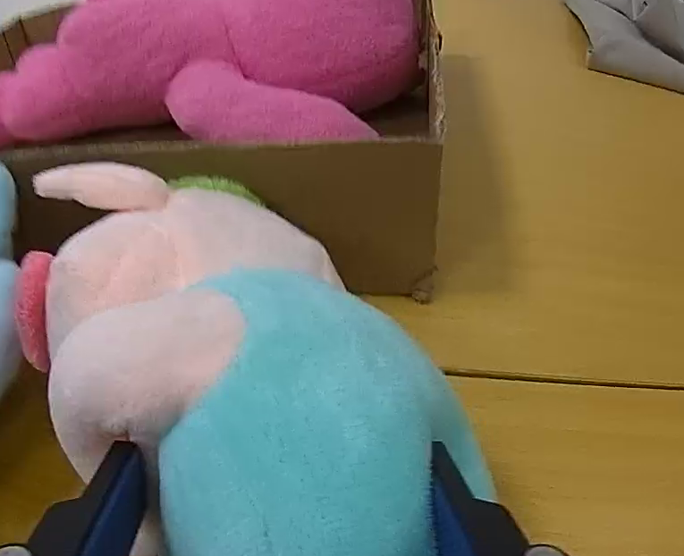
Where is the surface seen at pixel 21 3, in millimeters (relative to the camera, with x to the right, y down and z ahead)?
(-629, -575, 880)

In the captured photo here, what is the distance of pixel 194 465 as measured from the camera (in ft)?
0.329

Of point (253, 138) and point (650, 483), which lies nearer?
point (650, 483)

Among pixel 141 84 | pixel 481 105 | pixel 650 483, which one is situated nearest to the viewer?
pixel 650 483

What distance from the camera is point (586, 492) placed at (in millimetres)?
179

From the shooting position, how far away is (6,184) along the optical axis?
0.706 feet

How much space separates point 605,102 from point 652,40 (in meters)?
0.164

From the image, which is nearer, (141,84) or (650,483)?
(650,483)

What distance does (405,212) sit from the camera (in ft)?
0.740

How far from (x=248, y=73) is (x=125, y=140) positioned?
0.115 metres

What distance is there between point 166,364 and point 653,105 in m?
0.503

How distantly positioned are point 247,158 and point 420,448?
14.0 centimetres

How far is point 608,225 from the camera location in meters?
0.299

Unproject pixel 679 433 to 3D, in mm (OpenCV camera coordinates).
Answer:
(143, 62, 193)

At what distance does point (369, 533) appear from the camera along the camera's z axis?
95 millimetres

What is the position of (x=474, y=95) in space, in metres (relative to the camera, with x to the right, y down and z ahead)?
(0.115, -0.155, 0.442)

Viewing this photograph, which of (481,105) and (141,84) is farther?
(481,105)

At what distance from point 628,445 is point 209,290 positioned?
0.567 feet

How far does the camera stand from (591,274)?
10.52 inches

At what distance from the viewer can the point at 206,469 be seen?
0.099 m

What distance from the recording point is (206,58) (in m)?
0.330

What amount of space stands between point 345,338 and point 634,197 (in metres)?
0.286

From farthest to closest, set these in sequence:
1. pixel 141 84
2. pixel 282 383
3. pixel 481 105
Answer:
pixel 481 105 → pixel 141 84 → pixel 282 383
